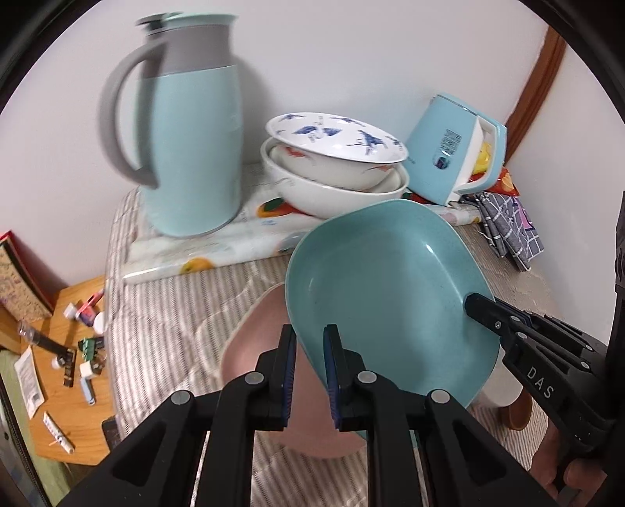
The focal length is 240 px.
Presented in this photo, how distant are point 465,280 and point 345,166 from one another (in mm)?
155

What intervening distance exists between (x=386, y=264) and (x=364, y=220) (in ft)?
0.109

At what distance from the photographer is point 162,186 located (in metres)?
0.192

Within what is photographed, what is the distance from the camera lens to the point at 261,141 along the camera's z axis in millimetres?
334

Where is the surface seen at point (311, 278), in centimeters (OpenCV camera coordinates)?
(0.2, 0.4, 14.0)

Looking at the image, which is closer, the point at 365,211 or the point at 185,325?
the point at 365,211

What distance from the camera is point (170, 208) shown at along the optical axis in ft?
0.716

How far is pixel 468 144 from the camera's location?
0.296 metres

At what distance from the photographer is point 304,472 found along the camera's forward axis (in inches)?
6.18

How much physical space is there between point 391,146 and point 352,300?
257 mm

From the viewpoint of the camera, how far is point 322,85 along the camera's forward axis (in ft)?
0.927

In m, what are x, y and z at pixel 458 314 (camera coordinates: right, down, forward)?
(0.112, 0.032, 0.152)

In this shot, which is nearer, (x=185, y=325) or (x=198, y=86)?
(x=198, y=86)

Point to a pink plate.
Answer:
(258,351)

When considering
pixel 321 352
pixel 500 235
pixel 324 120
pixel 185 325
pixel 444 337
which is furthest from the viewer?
pixel 500 235

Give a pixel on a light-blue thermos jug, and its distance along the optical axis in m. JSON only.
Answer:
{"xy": [187, 144], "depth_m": 0.171}

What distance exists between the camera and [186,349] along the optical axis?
0.642 ft

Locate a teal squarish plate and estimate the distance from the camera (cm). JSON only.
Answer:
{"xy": [386, 289], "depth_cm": 15.3}

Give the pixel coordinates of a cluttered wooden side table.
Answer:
[66, 363]

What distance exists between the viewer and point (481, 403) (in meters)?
0.216

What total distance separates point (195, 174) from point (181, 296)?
0.404ft
